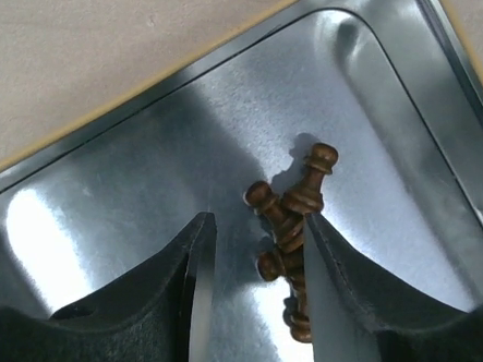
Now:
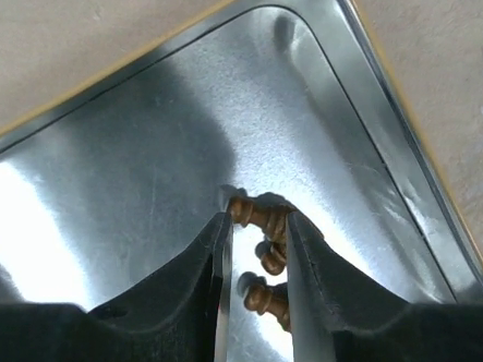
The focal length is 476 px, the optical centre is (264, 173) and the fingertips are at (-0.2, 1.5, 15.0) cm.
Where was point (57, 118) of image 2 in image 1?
[108, 127]
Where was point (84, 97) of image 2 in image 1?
[135, 105]
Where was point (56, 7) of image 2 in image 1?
[109, 13]
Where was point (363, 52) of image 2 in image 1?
[443, 51]
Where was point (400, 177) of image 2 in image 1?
[475, 189]
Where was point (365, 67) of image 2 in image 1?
[442, 69]
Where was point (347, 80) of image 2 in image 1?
[415, 87]
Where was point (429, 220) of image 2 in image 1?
out of view
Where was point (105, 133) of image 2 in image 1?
[158, 144]
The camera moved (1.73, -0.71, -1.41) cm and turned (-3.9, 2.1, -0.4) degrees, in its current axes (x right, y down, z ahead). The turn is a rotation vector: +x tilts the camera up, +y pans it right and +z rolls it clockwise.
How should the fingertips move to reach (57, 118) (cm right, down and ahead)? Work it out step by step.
Same point in image 1: (108, 127)
Lens distortion: small
Corrected for the turn = (108, 127) rotated by (3.9, -2.1, 0.4) degrees = (87, 92)
Shift in x = 87 - 57 = 30 px
Pixels from centre = 87 - 264 = -177 px
Depth = (focal length * move right - pixels from centre * move ahead) / shift = (476 * 1.73 - (-177) * (-1.41)) / 30 = (823.48 - 249.57) / 30 = 573.91 / 30 = 19.1 cm
Right of the camera = (x - centre x) * depth / focal length = (57 - 264) * 19.1 / 476 = -8.3 cm
Down from the camera = (y - centre y) * depth / focal length = (118 - 173) * 19.1 / 476 = -2.2 cm
Offset = (right, down, depth) - fingertips = (-8.3, -2.2, 19.1) - (-0.2, 1.5, 15.0) = (-8.1, -3.7, 4.1) cm
Would closing now pinch that exact spot? no
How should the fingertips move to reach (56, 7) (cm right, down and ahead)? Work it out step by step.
Same point in image 1: (109, 13)
Lens distortion: small
Corrected for the turn = (109, 13) rotated by (3.9, -2.1, 0.4) degrees = (86, -28)
Shift in y = -28 - 7 = -35 px
Pixels from centre = -28 - 173 = -201 px
Depth = (focal length * move down - pixels from centre * move ahead) / shift = (476 * (-0.71) - (-201) * (-1.41)) / (-35) = (-337.96 - 283.41) / (-35) = -621.37 / (-35) = 17.8 cm
Right of the camera = (x - centre x) * depth / focal length = (56 - 264) * 17.8 / 476 = -7.8 cm
Down from the camera = (y - centre y) * depth / focal length = (7 - 173) * 17.8 / 476 = -6.2 cm
Offset = (right, down, depth) - fingertips = (-7.8, -6.2, 17.8) - (-0.2, 1.5, 15.0) = (-7.6, -7.7, 2.8) cm
Would closing now pinch that exact spot? no
